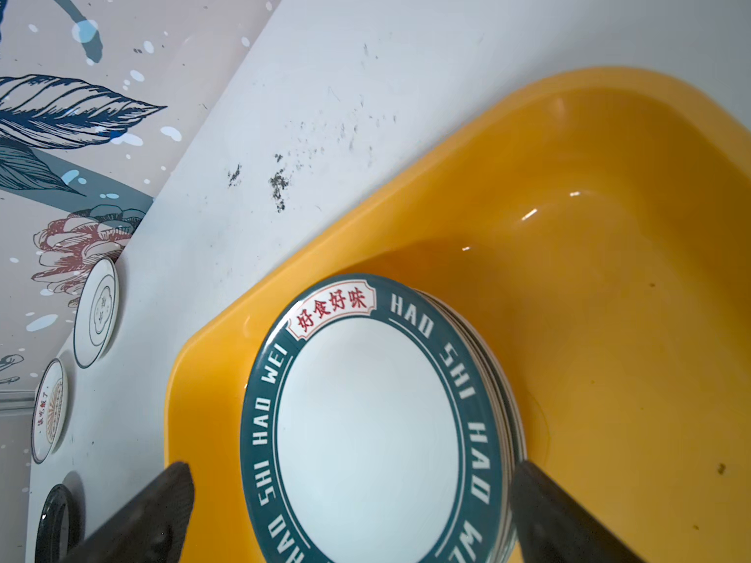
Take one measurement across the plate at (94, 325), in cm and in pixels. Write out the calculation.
Real size ≈ 18.4 cm
Edges: (84, 367), (107, 258)
Apparent size = √((107 − 84)² + (367 − 258)²) = 111 px
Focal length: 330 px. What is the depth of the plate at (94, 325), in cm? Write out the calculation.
Distance from the camera = focal length × real size ÷ apparent size = 330 × 18.4 ÷ 111 = 54.7 cm
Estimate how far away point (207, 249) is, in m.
0.41
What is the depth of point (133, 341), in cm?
49.5
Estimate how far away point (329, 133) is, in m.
0.32
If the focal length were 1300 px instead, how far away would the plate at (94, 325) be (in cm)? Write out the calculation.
Distance from the camera = focal length × real size ÷ apparent size = 1300 × 18.4 ÷ 111 = 215.5 cm
